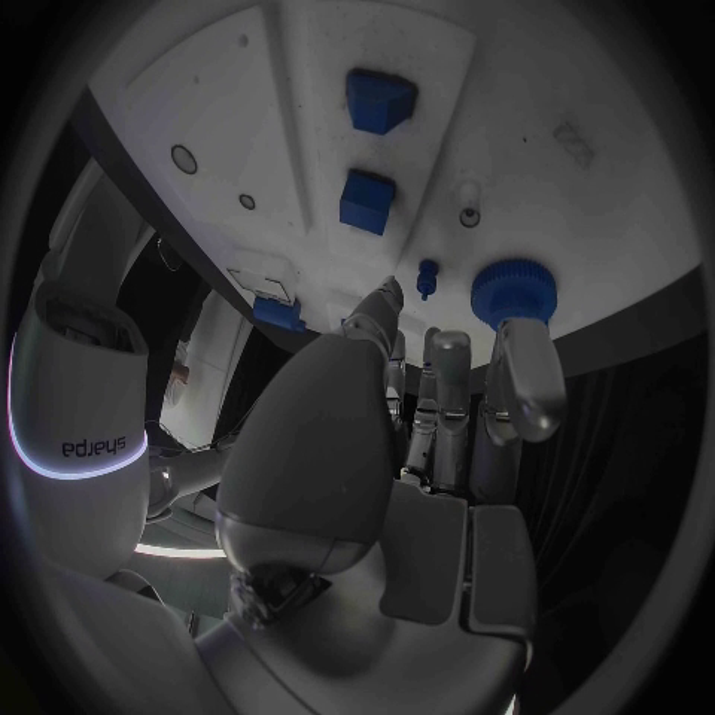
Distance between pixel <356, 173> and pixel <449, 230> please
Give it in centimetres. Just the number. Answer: 5.7
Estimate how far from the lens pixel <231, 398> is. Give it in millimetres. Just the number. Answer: 1449
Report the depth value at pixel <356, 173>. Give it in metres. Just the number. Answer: 0.080
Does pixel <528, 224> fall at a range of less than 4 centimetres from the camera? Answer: no
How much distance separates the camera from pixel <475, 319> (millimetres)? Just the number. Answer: 170
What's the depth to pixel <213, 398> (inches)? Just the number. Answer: 56.6
